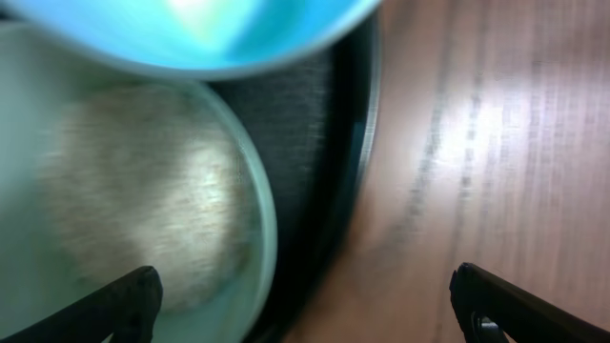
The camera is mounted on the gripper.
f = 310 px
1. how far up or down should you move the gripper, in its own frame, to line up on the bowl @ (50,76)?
5.4 centimetres up
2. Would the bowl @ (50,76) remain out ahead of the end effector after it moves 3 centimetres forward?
yes
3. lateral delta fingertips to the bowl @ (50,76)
9.6 centimetres to the left
